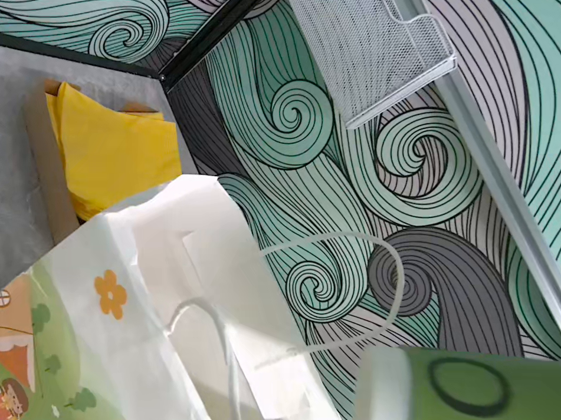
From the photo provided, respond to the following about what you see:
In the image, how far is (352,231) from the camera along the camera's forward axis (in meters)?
0.736

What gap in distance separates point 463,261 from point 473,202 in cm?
8.4

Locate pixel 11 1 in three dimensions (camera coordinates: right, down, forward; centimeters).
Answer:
(-36.8, -26.9, 49.2)

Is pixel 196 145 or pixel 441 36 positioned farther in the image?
pixel 196 145

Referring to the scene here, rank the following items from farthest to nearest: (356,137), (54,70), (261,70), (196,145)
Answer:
(196,145) → (261,70) → (356,137) → (54,70)

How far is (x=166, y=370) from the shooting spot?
7.40 inches

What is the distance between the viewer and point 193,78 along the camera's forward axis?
0.827m

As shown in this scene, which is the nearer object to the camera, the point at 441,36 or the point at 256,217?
the point at 441,36

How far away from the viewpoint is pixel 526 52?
620 millimetres

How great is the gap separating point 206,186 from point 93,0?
1.570 feet

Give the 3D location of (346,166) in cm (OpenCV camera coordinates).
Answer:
(10.4, -6.7, 72.8)

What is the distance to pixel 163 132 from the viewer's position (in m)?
0.611

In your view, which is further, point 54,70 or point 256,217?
point 256,217

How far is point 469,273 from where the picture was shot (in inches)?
26.46

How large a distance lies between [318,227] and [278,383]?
0.469 meters

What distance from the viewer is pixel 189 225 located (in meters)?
0.292

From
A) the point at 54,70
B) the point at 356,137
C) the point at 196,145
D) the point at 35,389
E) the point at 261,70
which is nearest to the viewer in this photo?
the point at 35,389

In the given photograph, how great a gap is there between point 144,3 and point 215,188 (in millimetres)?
508

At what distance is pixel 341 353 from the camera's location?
2.512ft

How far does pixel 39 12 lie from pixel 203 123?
36.4cm

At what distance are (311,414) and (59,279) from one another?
8.25 inches

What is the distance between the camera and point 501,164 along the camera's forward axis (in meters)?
0.620

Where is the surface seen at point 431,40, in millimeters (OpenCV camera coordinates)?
(185, -203, 584)
